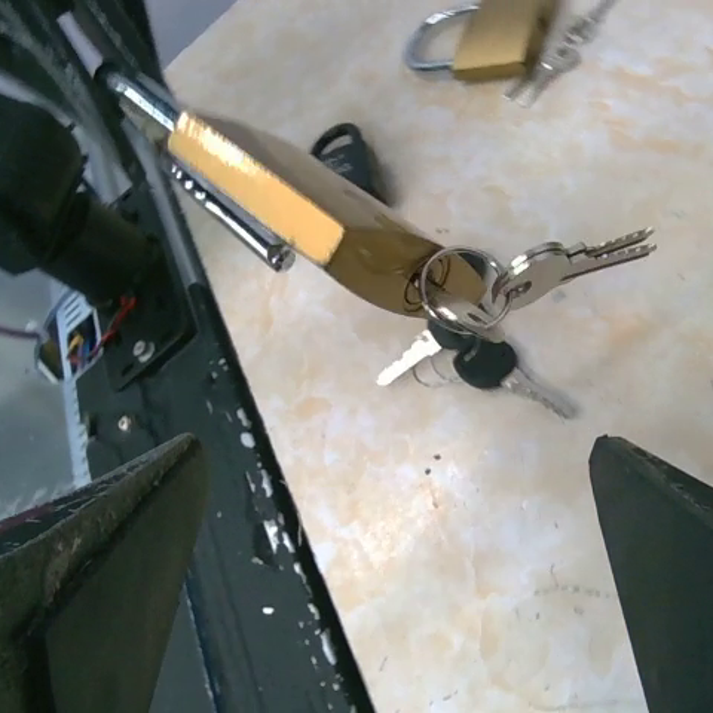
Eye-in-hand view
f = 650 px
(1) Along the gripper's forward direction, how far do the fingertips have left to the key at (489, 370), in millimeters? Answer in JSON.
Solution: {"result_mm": 105}
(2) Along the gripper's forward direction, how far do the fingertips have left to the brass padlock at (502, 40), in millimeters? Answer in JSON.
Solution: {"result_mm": 305}
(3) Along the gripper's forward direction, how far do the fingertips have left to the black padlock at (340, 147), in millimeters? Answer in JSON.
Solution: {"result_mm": 273}
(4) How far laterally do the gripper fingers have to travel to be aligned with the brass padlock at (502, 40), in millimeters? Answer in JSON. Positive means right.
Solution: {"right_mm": 52}
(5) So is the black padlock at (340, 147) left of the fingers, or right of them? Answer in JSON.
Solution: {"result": "left"}
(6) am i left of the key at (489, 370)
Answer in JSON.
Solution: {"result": true}
